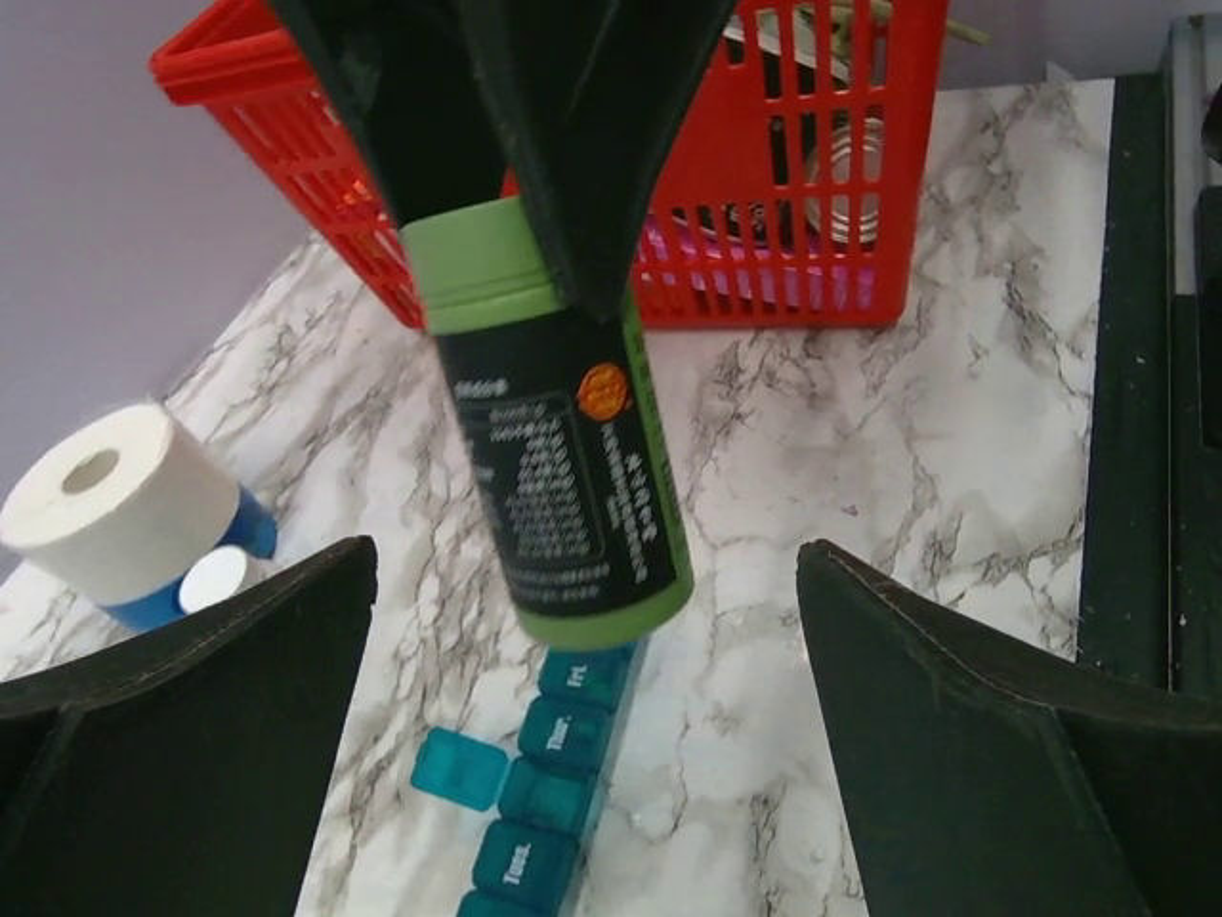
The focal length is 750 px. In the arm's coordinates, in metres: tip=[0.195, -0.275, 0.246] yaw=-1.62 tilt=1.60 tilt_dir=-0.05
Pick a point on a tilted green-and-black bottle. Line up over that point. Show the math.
Tilted green-and-black bottle: at (564, 478)
Spot straight below the gripper: (763, 854)
Error right in the image ≈ -0.006 m
Error up in the image ≈ 0.027 m
Image right, in the arm's axes = (cos(yaw), sin(yaw)) = (cos(-1.62), sin(-1.62)) = (-0.049, -0.999)
Image up, in the arm's axes = (-sin(yaw), cos(yaw)) = (0.999, -0.049)
Move = error right · image right + error up · image up = -0.006 · (-0.049, -0.999) + 0.027 · (0.999, -0.049) = (0.027, 0.005) m
Target = tip + move = (0.195, -0.275) + (0.027, 0.005) = (0.222, -0.270) m
Distance to move = √(0.027² + 0.005²) = 0.027 m
Lined up to begin with (within 0.02 m)? 0.027 ≥ 0.02, so no
